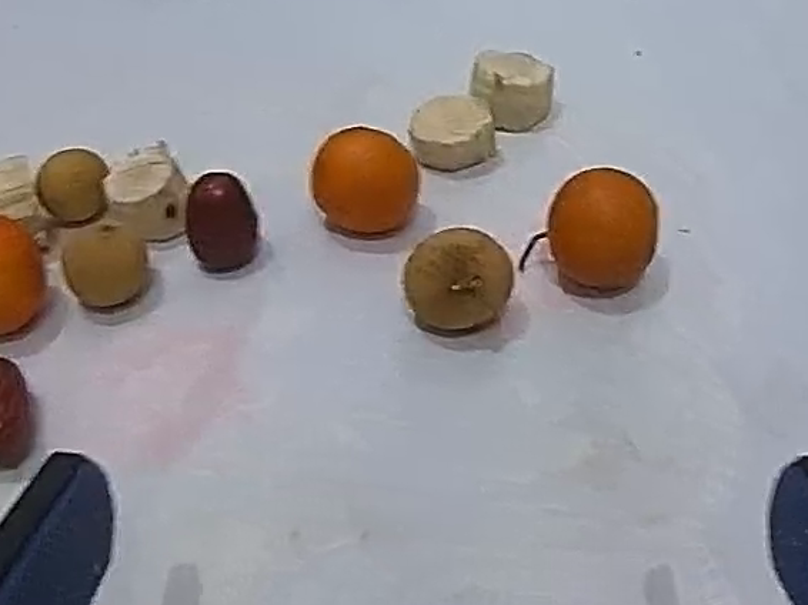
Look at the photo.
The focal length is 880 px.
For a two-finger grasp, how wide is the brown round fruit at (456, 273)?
2.8 centimeters.

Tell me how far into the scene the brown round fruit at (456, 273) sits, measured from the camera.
22.1 centimeters.

